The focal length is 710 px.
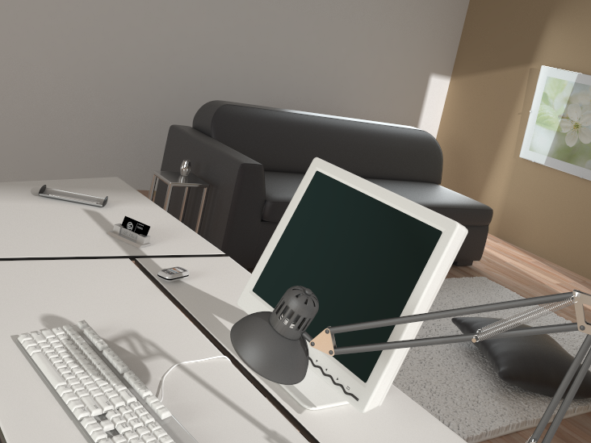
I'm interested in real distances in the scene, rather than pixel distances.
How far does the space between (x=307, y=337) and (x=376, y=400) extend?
0.27 m

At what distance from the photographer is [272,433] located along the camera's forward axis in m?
1.35

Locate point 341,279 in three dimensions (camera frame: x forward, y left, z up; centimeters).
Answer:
(148, -10, -12)

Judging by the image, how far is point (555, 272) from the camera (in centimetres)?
560

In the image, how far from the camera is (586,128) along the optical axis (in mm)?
5560

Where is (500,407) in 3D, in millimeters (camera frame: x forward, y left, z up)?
(3150, -874, -781)

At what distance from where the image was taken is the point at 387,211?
4.77 feet

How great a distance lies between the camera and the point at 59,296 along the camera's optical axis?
1700mm

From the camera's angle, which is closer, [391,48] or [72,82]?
[72,82]

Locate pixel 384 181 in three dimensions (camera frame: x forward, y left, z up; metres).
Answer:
(5.08, -0.64, 0.28)

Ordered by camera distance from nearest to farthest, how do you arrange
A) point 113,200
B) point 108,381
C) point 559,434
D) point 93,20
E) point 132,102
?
1. point 108,381
2. point 113,200
3. point 559,434
4. point 93,20
5. point 132,102

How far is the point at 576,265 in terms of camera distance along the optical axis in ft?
18.7

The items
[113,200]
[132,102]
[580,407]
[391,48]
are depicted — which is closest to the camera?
[113,200]

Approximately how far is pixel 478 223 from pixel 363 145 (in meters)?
0.98

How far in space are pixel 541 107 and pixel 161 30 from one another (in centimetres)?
321

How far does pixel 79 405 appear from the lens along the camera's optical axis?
1278mm

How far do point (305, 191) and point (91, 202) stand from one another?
40.1 inches

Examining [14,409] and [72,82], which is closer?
[14,409]

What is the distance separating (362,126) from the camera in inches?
203

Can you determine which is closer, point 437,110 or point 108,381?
point 108,381

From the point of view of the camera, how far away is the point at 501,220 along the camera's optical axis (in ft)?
20.6

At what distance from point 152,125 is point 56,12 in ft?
3.45

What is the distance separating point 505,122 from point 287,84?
6.64 ft
